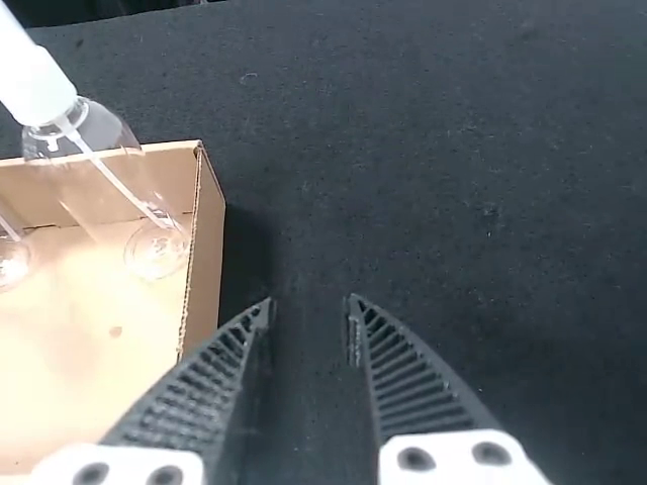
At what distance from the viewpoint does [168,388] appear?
0.094m

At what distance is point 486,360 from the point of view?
22.8cm

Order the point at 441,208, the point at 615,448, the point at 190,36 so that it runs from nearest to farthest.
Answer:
1. the point at 615,448
2. the point at 441,208
3. the point at 190,36

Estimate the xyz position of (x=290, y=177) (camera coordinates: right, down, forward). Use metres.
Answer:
(-0.017, -0.039, 0.295)

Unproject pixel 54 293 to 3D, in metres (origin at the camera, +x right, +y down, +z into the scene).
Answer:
(-0.155, 0.033, 0.271)

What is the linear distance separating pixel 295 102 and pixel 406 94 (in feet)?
0.254

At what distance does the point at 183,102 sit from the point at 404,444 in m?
0.308

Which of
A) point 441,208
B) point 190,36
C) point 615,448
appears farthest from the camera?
point 190,36

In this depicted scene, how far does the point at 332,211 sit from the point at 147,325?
124 mm

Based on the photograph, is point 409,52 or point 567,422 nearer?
point 567,422

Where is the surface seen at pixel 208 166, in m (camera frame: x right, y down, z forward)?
(-0.058, -0.038, 0.246)

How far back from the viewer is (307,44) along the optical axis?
1.157 ft

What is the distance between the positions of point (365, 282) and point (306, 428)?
0.081 metres

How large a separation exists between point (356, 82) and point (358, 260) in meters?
0.141

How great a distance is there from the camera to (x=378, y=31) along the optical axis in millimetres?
350

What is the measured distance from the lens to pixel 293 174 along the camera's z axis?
0.296 metres

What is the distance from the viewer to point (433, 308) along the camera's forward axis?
243mm

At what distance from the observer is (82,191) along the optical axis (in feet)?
0.670

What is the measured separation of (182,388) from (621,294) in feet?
0.756

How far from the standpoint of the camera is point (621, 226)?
25.3 cm

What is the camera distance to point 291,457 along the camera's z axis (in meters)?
0.217

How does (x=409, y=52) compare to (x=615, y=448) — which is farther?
(x=409, y=52)
